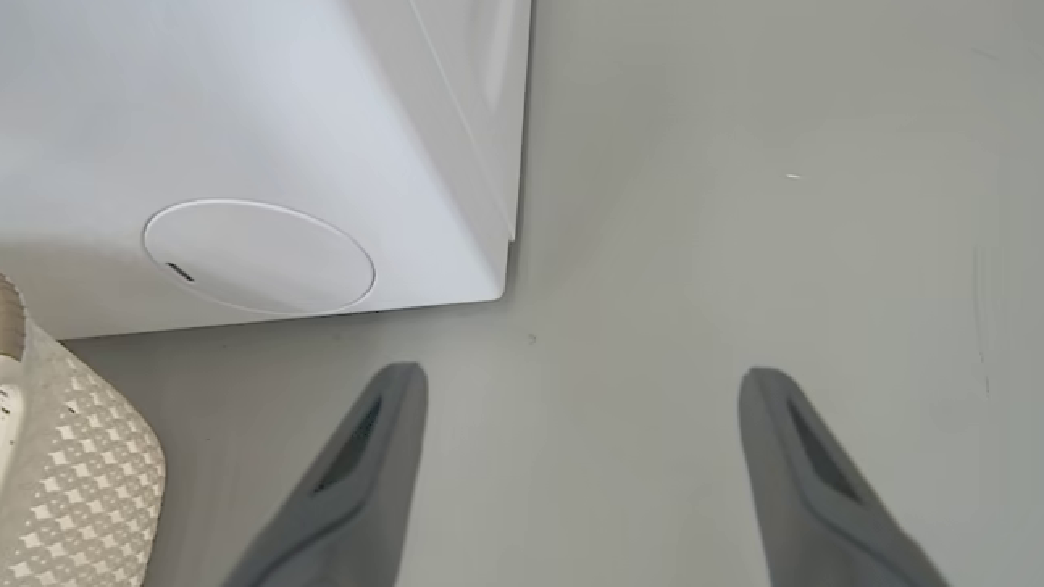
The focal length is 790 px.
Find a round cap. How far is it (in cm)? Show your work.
Position in the image: (258, 255)
Edge pixels: (145, 234), (372, 280)
Apparent size = sqrt((372 - 145)^2 + (280 - 234)^2) = 232 px
Actual size: about 11.0 cm
Depth = focal length * actual size / apparent size = 790 * 11.0 / 232 = 37.5 cm
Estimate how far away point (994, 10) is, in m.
0.462
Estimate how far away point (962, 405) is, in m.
0.355
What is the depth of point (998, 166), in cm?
41.1
